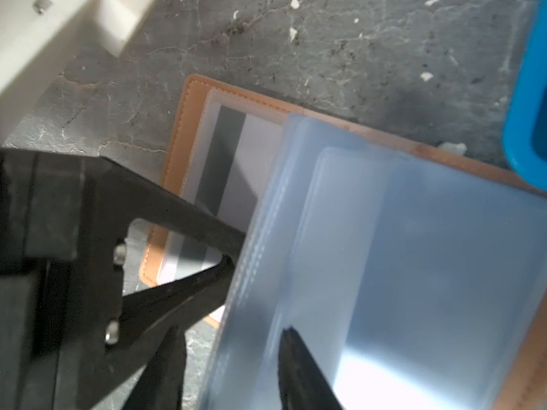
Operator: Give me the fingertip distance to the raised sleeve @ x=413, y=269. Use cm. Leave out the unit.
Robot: 7.1
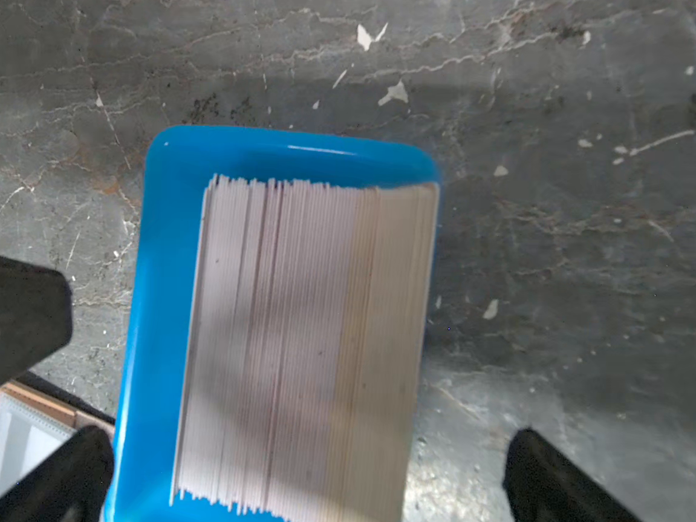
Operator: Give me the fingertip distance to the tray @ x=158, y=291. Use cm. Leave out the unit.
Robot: 7.1
